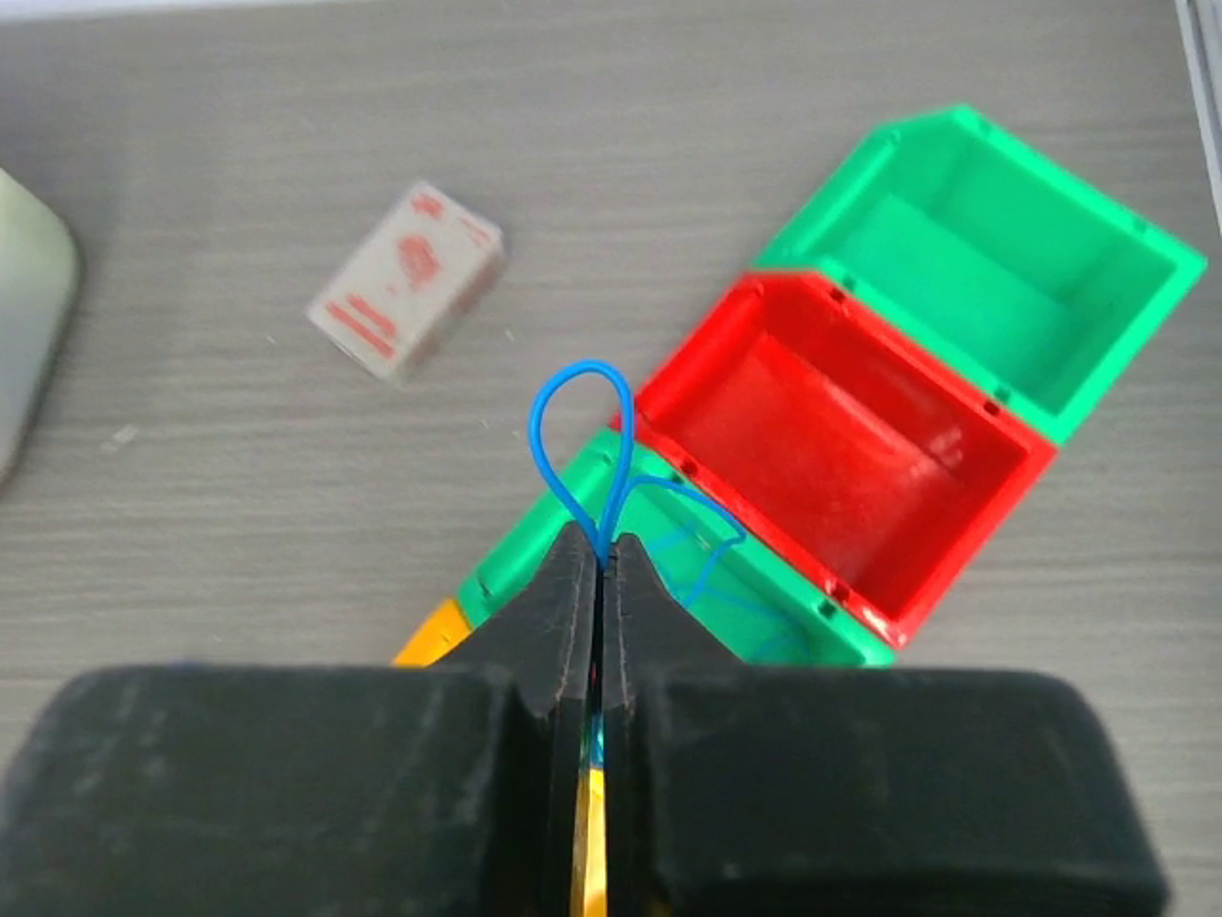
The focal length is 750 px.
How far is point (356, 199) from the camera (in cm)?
49.3
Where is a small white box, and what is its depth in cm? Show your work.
Location: (422, 268)
Edges: (350, 353), (470, 212)
Apparent size = √((470 − 350)² + (353 − 212)²) = 185 px
Physical size ≈ 11.1 cm
Distance from the camera = focal length × physical size ÷ apparent size = 750 × 11.1 ÷ 185 = 45.0 cm
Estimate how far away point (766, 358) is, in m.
0.44
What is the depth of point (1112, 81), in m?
0.47
